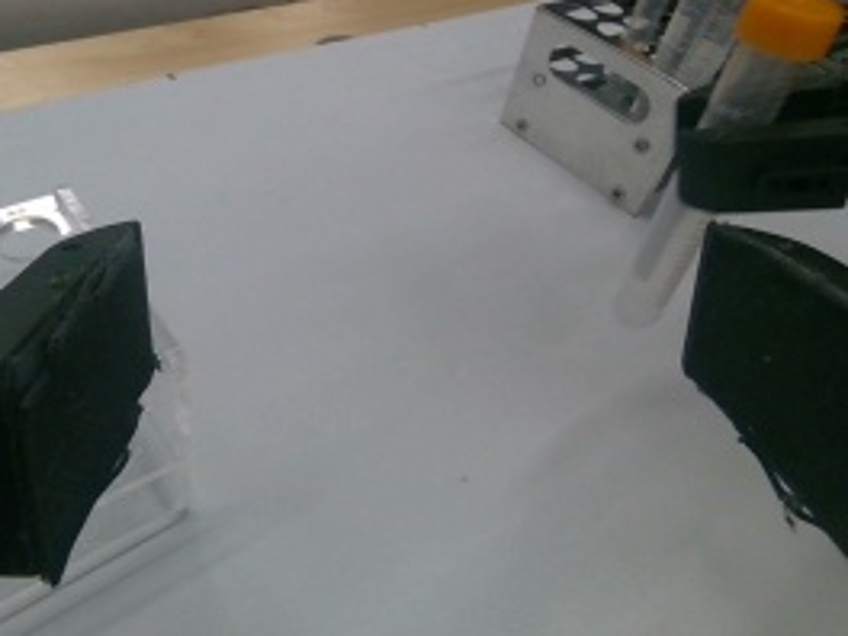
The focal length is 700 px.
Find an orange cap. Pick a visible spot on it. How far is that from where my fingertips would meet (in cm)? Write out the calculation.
Where the fingertips would meet: at (407, 262), depth ≈ 11.2 cm
Orange cap: at (788, 17), depth ≈ 16.2 cm
Ahead = object depth - fingertip depth = 16.2 - 11.2 = 5.0 cm
Right of the fingertips ≈ 9.4 cm
Down from the fingertips ≈ -5.6 cm
Distance = sqrt(ahead^2 + right^2 + down^2) = sqrt(5.0^2 + 9.4^2 + (-5.6)^2) = 12.0 cm
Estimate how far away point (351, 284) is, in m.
0.300
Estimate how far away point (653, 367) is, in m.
0.287
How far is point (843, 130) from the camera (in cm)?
16.9
